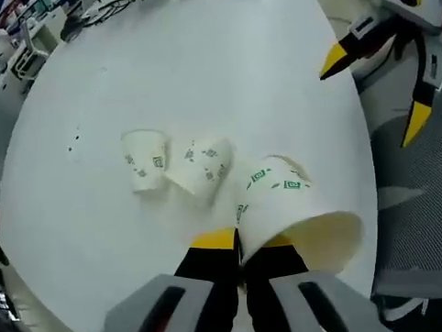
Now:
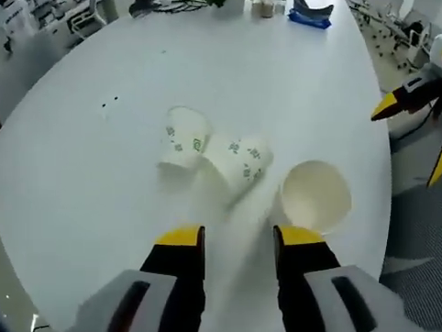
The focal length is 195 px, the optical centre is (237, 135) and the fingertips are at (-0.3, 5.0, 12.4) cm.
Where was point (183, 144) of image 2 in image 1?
[145, 168]
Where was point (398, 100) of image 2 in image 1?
[348, 52]
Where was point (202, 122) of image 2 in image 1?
[156, 138]
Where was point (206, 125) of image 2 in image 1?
[162, 138]
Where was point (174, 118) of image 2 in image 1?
[129, 146]
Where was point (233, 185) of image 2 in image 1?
[200, 192]
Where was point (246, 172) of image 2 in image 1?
[208, 175]
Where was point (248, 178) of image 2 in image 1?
[212, 179]
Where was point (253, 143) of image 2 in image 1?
[206, 143]
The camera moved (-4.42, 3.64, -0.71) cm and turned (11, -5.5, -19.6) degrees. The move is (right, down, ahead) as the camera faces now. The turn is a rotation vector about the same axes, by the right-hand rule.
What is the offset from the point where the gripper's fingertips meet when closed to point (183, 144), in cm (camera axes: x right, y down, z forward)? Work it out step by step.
In image 1: (145, 168)
Lens distortion: too large to triangulate
Estimated depth ≈ 24.3 cm
Right of the camera = (x - centre x) × depth / focal length = (183 - 237) × 24.3 / 195 = -6.7 cm
Down from the camera = (y - centre y) × depth / focal length = (144 - 135) × 24.3 / 195 = 1.1 cm
From the fingertips = (right, down, depth) - fingertips = (-6.7, 1.1, 24.3) - (-0.3, 5.0, 12.4) = (-6.4, -3.9, 11.9) cm
Would the fingertips close on that exact spot? no
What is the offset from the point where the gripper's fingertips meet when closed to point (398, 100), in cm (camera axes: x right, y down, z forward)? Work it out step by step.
In image 1: (348, 52)
Lens distortion: too large to triangulate
Estimated depth ≈ 19.1 cm
Right of the camera ≈ 21.7 cm
Down from the camera ≈ -4.7 cm
From the fingertips = (right, down, depth) - fingertips = (21.7, -4.7, 19.1) - (-0.3, 5.0, 12.4) = (22.0, -9.7, 6.7) cm
Would the fingertips close on that exact spot? no
